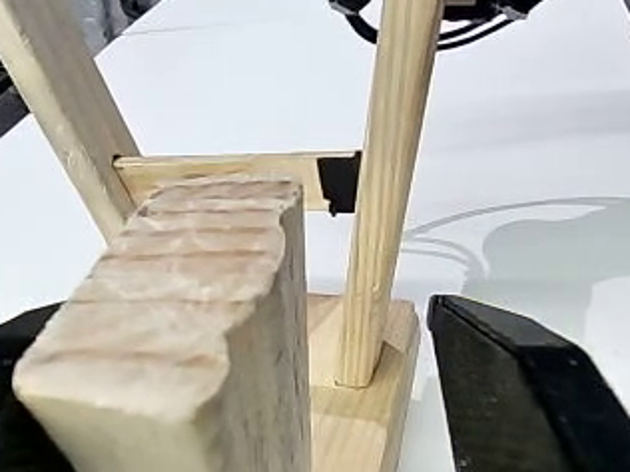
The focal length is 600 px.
Q1. Looking at this photo, what's the depth of the point at (613,399)?
A1. ~0.067 meters

Q2. What is the depth value of the point at (62,80)?
A2. ~0.221 meters

Q3. which of the point at (463,273) and the point at (90,297) does the camera see from farther away
A3. the point at (463,273)

Q4. I need to know which of the point at (100,393) and the point at (525,192) is farther from the camera.
A4. the point at (525,192)

Q5. Could you estimate how far the point at (475,18) is from the camera?
A5. ~0.296 meters

Q6. Between the point at (613,399) and the point at (100,393), what's the distance?
A6. ~0.056 meters

Q7. Distance from the point at (62,80) to the point at (90,297)?
A7. ~0.173 meters

